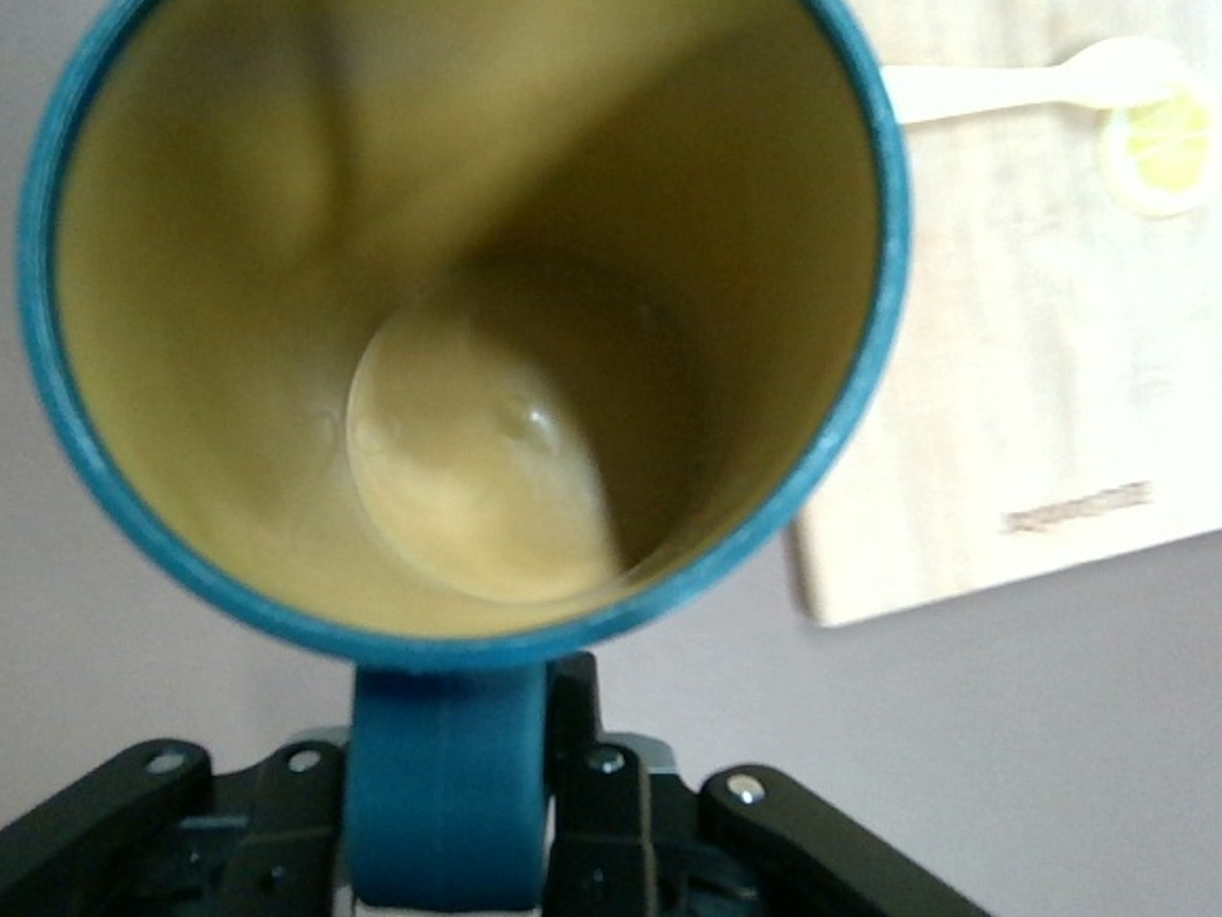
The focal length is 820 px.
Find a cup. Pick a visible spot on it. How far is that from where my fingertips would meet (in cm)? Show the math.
Where the fingertips would meet: at (507, 729), depth ≈ 16.4 cm
Cup: at (464, 237), depth ≈ 16.1 cm
Forward = object depth - fingertip depth = 16.1 - 16.4 = -0.3 cm
Right of the fingertips ≈ -0.8 cm
Down from the fingertips ≈ -9.8 cm
Distance = √(forward² + right² + down²) = √((-0.3)² + (-0.8)² + (-9.8)²) = 9.8 cm
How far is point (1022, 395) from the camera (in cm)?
33.1
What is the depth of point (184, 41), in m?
0.088
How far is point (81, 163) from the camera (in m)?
0.083
